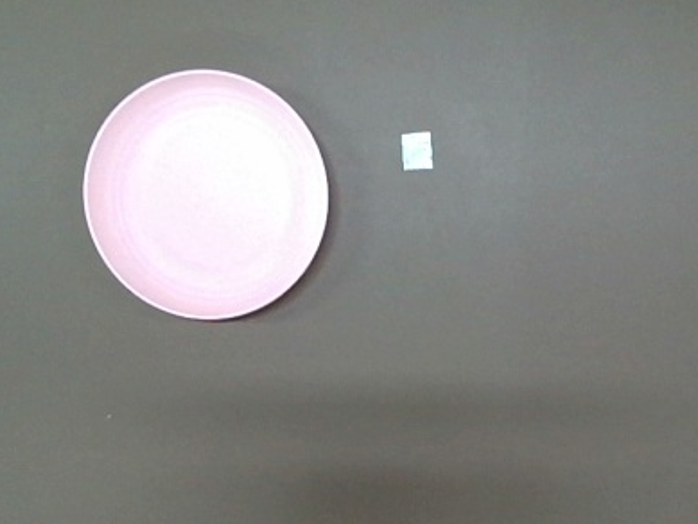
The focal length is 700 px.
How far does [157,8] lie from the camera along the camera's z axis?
60.0cm

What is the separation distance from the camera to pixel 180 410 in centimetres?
60.2

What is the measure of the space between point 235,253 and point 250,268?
0.055ft

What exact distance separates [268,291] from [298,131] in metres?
0.131

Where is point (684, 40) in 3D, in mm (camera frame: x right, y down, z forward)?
(270, -179, 554)

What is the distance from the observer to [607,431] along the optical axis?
562 millimetres

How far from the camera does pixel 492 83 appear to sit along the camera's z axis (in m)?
0.571

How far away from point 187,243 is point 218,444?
6.81 inches

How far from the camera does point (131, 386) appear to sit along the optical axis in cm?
60.7

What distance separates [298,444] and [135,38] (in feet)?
1.187

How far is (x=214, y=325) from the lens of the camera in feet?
1.963

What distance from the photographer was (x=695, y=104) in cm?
55.3

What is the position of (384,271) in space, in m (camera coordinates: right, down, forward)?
(0.031, 0.009, 0.582)

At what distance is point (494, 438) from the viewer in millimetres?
572

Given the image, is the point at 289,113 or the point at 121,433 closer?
the point at 289,113

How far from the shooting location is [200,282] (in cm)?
59.2

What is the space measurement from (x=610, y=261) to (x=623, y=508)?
0.697 ft

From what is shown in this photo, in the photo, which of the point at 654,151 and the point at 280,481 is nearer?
the point at 654,151

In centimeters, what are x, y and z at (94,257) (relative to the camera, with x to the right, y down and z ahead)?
(-21.4, -0.2, 60.9)

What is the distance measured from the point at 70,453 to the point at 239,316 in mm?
193
